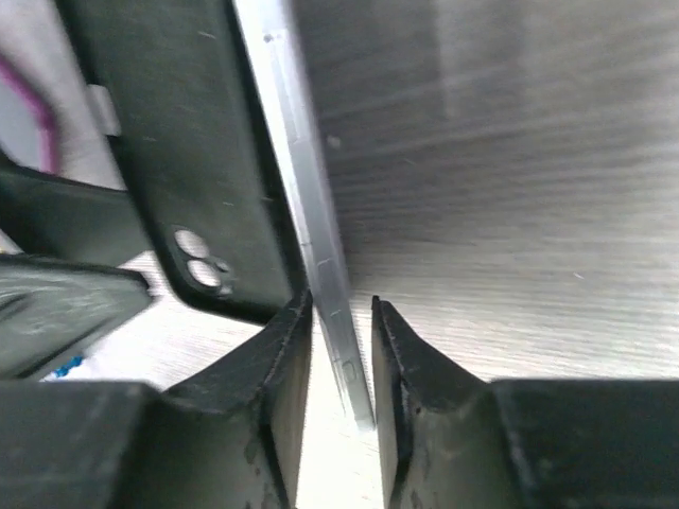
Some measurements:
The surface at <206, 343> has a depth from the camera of 0.299 m.
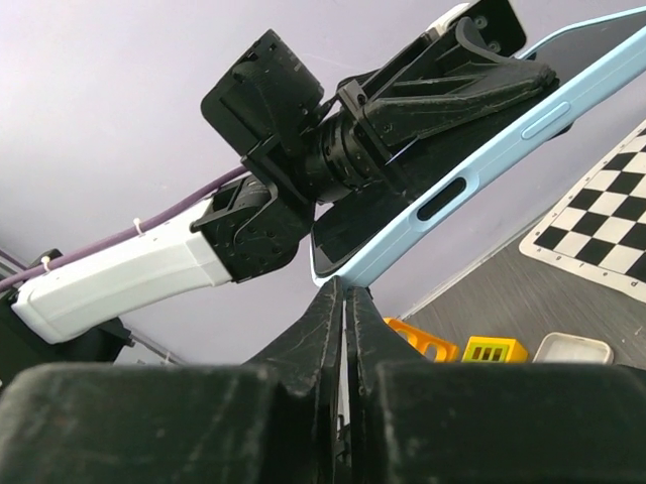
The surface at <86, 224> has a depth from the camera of 0.706 m.
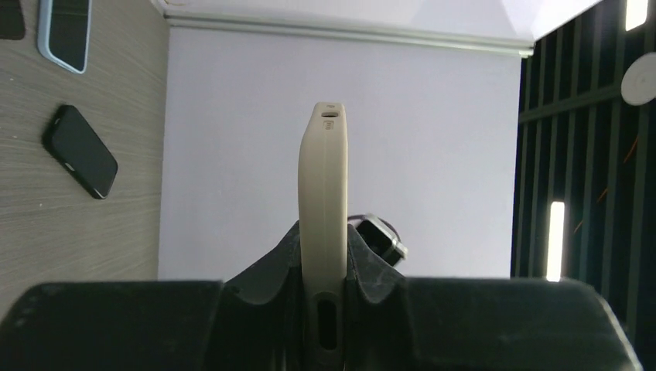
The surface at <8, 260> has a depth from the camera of 0.383 m.
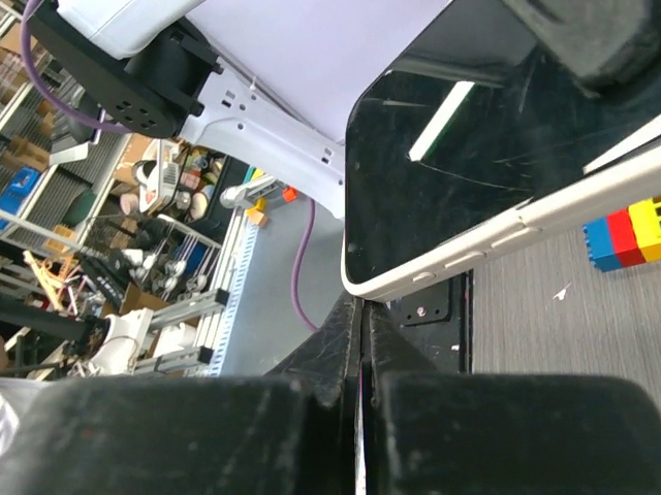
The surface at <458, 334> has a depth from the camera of 0.498 m.
